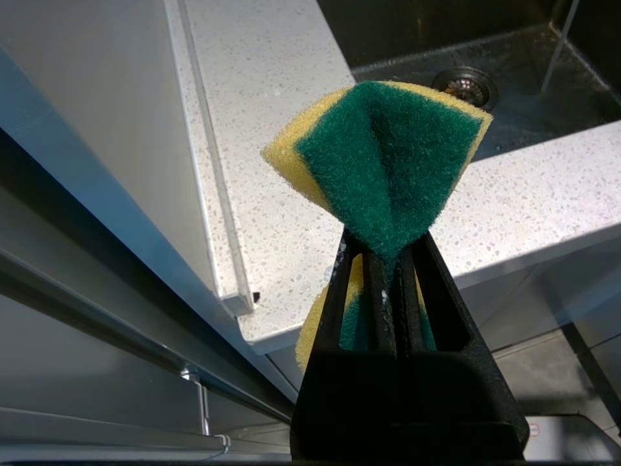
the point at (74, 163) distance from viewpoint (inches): 6.2
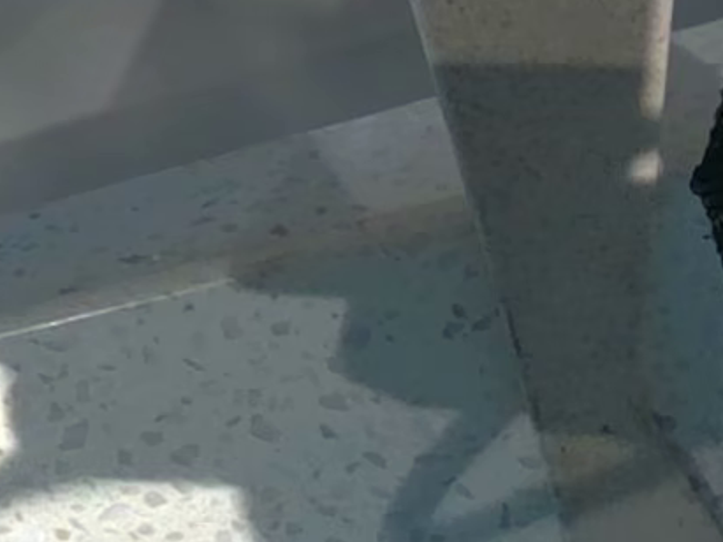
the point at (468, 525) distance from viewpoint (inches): 7.3
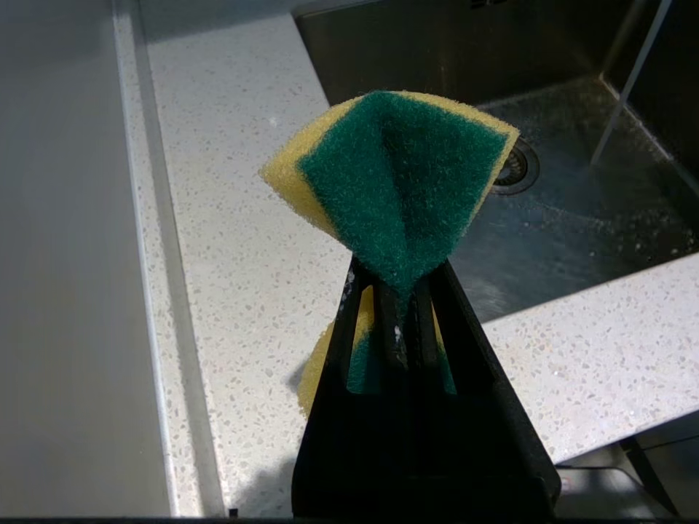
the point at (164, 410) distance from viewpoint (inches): 10.5
